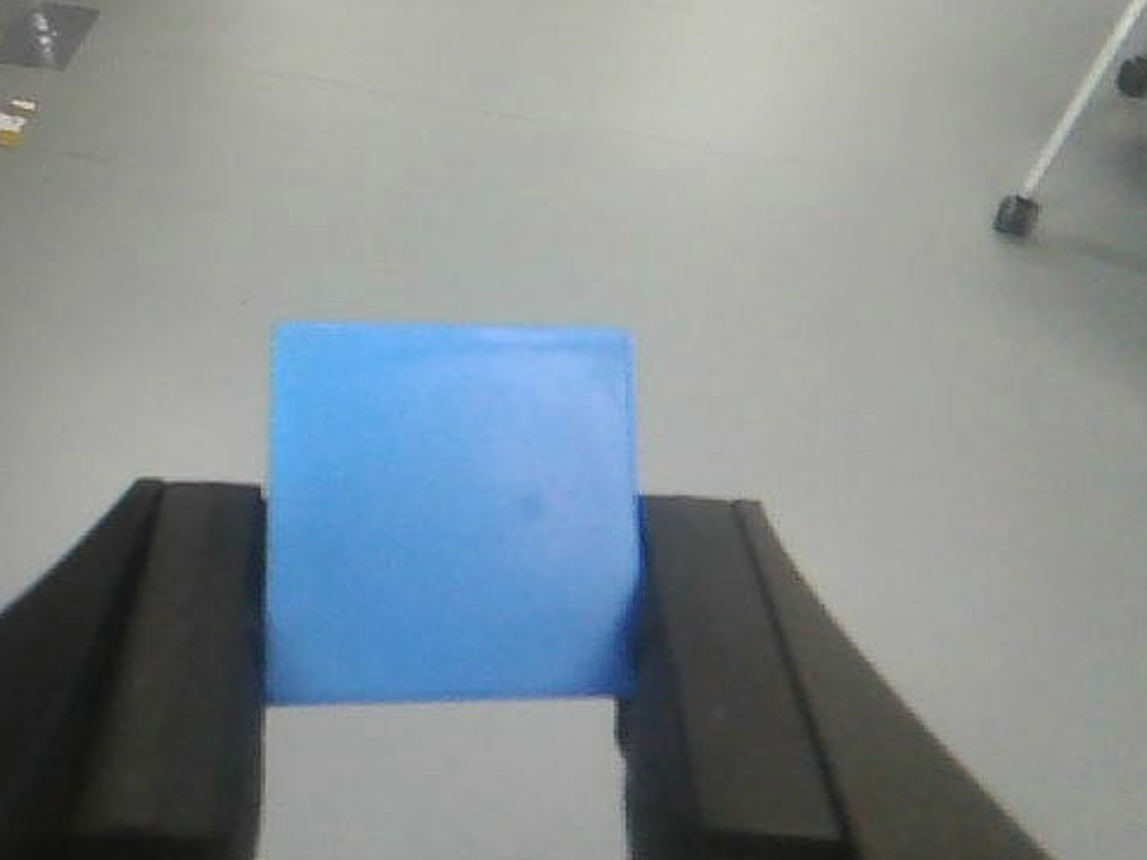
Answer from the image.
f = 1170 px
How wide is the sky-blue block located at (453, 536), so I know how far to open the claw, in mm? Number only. 38
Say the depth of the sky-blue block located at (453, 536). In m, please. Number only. 0.120
